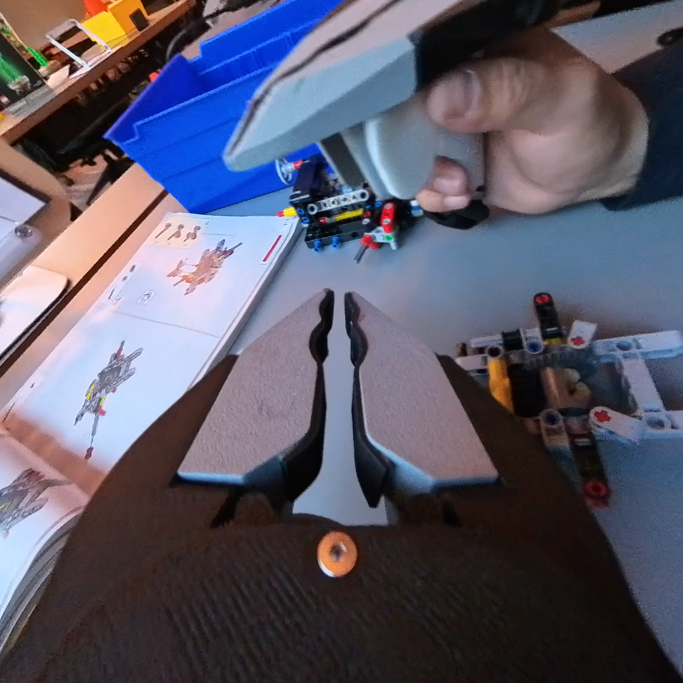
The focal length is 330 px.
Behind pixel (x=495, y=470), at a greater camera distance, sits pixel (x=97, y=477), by 14.7 centimeters.
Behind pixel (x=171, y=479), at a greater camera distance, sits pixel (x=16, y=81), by 119.9 centimeters.
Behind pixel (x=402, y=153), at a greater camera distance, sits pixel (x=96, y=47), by 131.3 centimeters.
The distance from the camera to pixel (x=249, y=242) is 29.6 centimeters.
